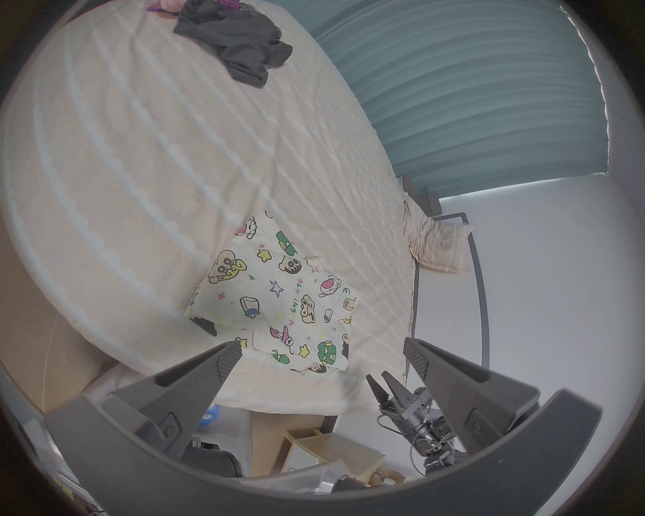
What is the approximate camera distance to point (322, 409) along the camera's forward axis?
0.331m

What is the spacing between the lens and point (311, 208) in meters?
0.383

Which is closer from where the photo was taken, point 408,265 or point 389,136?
point 408,265

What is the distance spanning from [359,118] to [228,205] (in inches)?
37.44

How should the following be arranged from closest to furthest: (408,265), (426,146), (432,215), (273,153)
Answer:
1. (273,153)
2. (408,265)
3. (426,146)
4. (432,215)

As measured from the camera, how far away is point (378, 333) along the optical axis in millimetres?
583

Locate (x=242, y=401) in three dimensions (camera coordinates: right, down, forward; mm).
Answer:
(-126, 229, 213)

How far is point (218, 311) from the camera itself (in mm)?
187

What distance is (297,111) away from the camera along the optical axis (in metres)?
0.380

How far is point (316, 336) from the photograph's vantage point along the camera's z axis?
285mm

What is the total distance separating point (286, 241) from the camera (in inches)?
11.42

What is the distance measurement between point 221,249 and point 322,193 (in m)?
0.285

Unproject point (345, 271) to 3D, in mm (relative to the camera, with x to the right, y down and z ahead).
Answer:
(62, 36, 456)

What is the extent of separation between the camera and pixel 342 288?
361 mm

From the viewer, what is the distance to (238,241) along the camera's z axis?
21.7 cm

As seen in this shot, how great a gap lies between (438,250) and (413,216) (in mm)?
286

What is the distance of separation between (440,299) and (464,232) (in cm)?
52.8

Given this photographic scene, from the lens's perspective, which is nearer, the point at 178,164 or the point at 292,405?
the point at 178,164

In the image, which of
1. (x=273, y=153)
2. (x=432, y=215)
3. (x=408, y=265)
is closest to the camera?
(x=273, y=153)

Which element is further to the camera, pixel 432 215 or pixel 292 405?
pixel 432 215

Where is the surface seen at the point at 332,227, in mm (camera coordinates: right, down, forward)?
(26, -77, 434)

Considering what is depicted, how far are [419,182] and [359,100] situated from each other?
0.958 metres

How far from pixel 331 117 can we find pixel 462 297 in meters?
1.149
